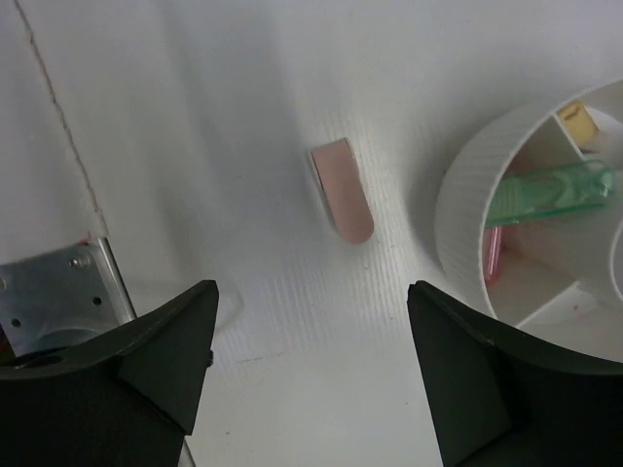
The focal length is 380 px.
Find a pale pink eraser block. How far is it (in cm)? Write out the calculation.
Position in the image: (334, 160)
Edges: (328, 144), (361, 242)
Size in the image = √((361 - 328)² + (242 - 144)²) = 103 px
Physical size ≈ 6.2 cm
Distance from the camera = focal length · physical size / size in the image = 380 · 6.2 / 103 = 22.9 cm
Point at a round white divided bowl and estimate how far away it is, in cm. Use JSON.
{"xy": [539, 277], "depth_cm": 19.7}
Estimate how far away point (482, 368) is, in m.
0.086
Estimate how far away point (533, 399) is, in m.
0.066
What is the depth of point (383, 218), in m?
0.263
